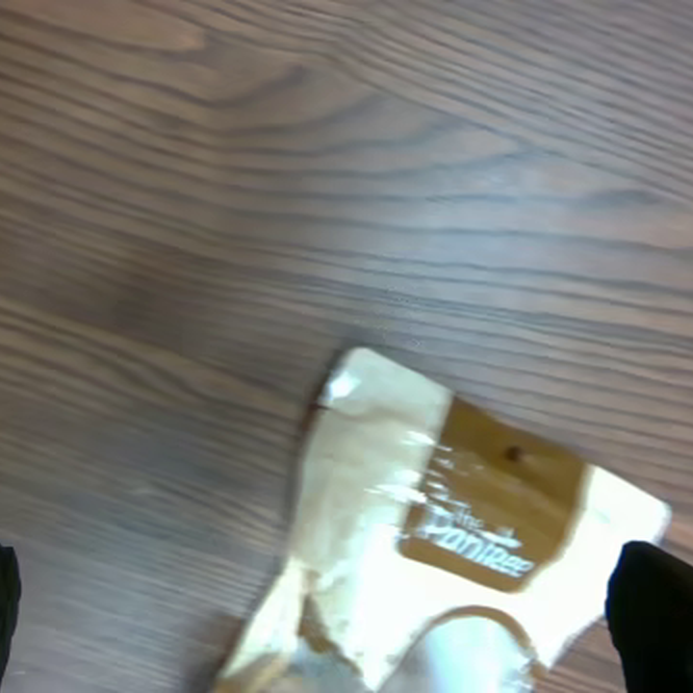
[INFO] tool tip to the tan-and-brown paper pouch at <462, 532>: 15.7 cm.
